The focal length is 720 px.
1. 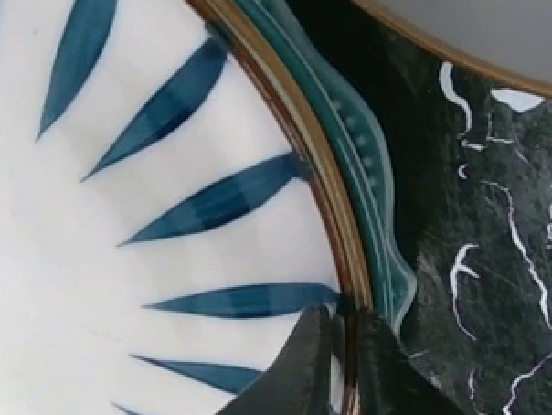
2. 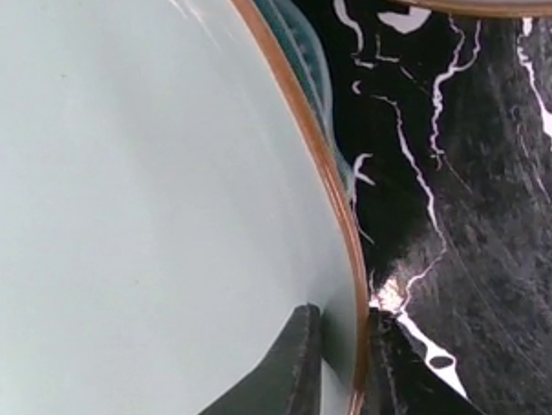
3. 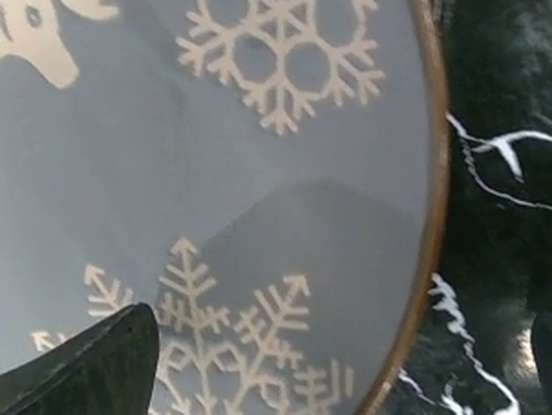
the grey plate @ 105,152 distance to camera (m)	0.152
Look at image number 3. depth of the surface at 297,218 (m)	0.146
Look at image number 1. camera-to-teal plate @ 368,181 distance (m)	0.150
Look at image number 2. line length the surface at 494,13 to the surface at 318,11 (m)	0.058
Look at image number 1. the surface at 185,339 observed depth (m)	0.161
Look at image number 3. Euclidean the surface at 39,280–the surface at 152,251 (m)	0.028
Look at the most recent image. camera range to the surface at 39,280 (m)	0.164
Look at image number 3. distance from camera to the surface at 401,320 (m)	0.146
